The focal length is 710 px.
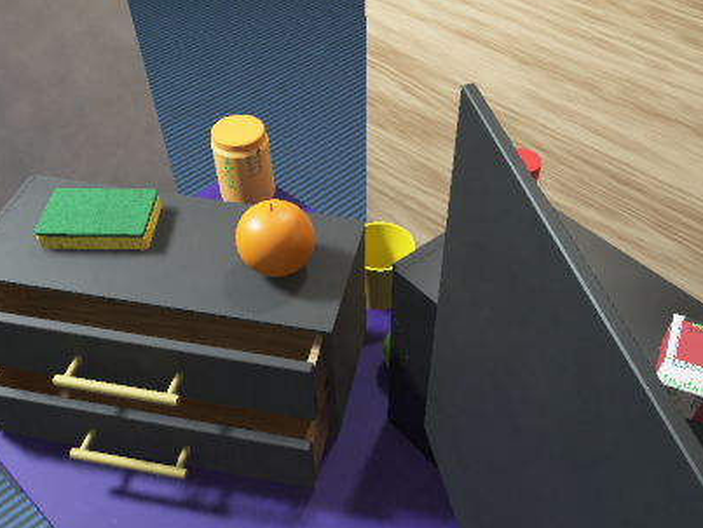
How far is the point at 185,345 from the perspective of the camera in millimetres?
684

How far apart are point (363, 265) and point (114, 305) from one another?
0.295 metres

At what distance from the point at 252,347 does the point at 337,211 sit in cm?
147.6

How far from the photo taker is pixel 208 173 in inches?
93.83

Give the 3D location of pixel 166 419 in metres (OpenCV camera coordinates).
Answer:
(-0.193, 0.162, 0.735)

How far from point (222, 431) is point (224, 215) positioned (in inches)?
9.51

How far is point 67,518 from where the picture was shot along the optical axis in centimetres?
75.5

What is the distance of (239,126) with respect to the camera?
1.057m

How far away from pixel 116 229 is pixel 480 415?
45.8 centimetres

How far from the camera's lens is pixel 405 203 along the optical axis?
143.0cm

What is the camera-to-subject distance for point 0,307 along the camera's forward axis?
80.2 centimetres

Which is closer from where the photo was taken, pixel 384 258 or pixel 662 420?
pixel 662 420

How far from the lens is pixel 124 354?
0.705 meters

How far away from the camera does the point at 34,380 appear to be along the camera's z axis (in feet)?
2.869

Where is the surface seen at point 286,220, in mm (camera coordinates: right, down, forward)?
(-62, -42, 692)
